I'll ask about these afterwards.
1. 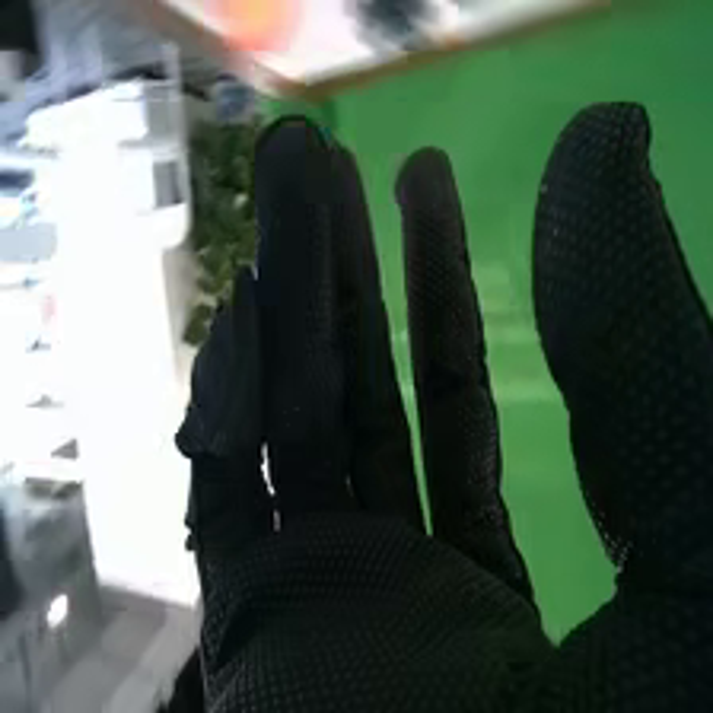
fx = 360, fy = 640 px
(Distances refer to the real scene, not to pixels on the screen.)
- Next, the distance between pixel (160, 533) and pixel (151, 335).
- 0.89 meters.
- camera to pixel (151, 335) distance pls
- 2.59 meters.
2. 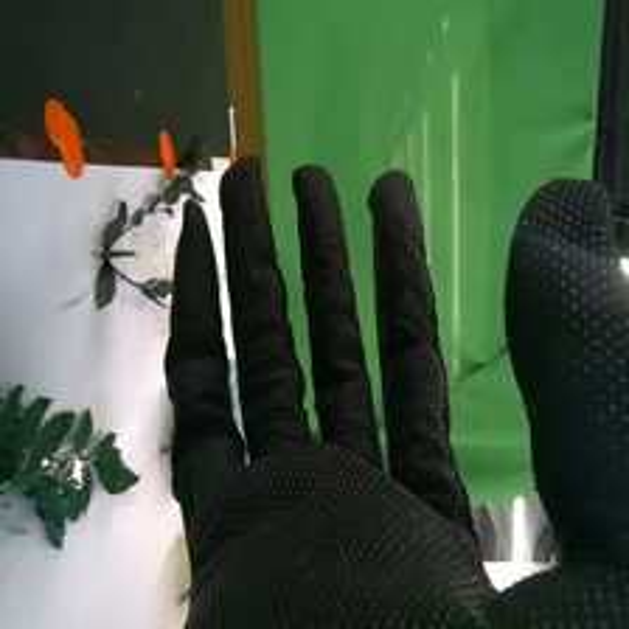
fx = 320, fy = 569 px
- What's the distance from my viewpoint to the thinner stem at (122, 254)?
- 0.19 meters.
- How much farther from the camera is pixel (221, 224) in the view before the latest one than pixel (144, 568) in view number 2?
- 2.39 meters.
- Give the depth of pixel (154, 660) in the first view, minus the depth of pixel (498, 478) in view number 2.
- 1.36 meters.
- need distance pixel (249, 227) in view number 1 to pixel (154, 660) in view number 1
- 1.95 meters.
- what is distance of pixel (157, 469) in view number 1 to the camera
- 2.74 meters.
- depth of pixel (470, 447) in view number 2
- 1.30 meters.
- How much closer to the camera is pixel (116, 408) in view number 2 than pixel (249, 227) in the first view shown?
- 2.42 meters.
